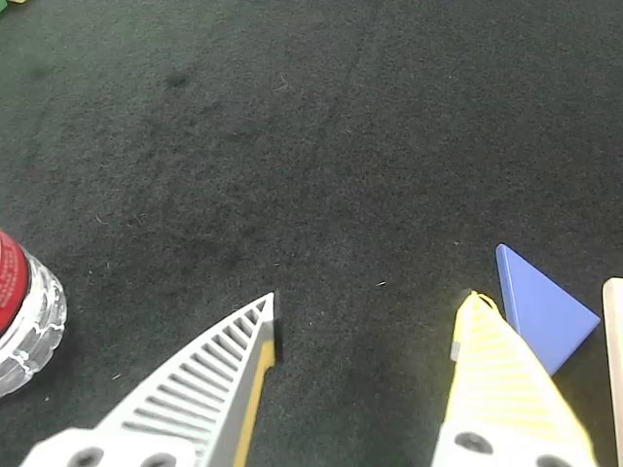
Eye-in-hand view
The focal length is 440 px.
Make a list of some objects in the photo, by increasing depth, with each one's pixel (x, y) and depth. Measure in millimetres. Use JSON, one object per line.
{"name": "clear jar with red lid", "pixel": [33, 310], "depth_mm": 160}
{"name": "blue triangular block", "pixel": [552, 322], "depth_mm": 171}

